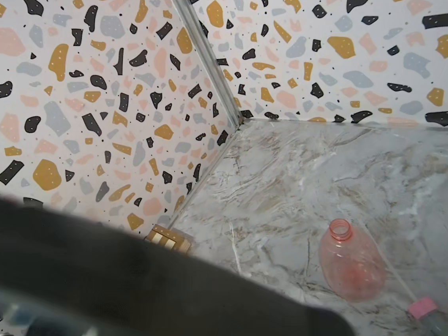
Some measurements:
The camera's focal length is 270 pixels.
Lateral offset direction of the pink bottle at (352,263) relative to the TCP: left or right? Right for the pink bottle at (352,263).
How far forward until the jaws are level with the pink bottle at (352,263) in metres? About 0.211 m along the axis.
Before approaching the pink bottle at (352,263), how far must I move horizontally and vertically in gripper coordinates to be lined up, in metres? Go 0.228 m right and 0.199 m down.
